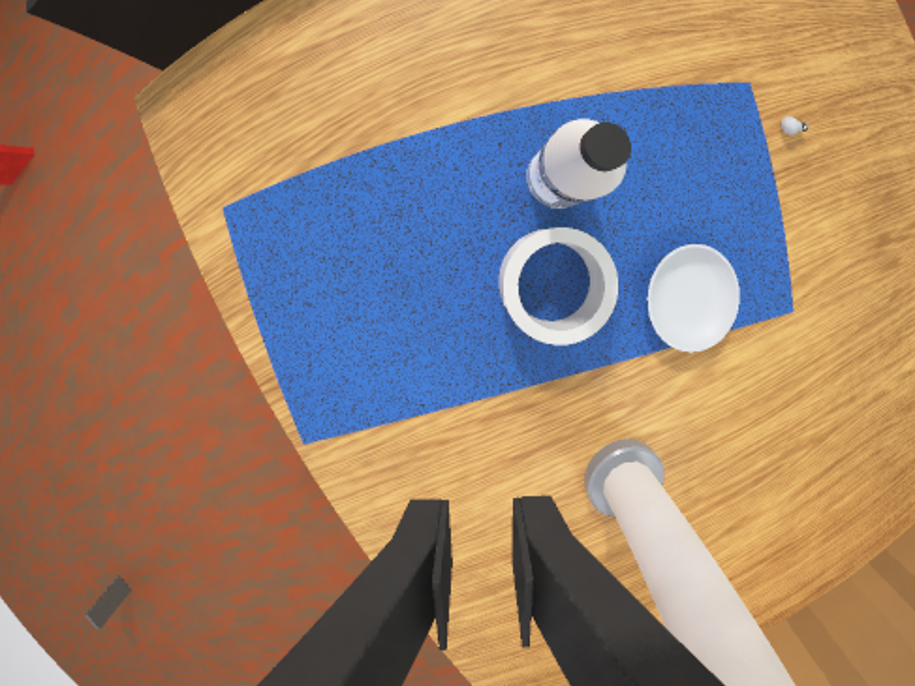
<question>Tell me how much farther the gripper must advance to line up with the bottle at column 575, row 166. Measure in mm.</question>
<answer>187</answer>
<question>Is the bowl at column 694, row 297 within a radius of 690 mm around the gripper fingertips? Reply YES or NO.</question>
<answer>YES.</answer>
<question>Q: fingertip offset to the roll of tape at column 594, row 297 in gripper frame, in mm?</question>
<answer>108 to the right; 43 up; 298 forward</answer>
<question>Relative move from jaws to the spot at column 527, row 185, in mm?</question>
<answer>47 to the right; 147 up; 316 forward</answer>
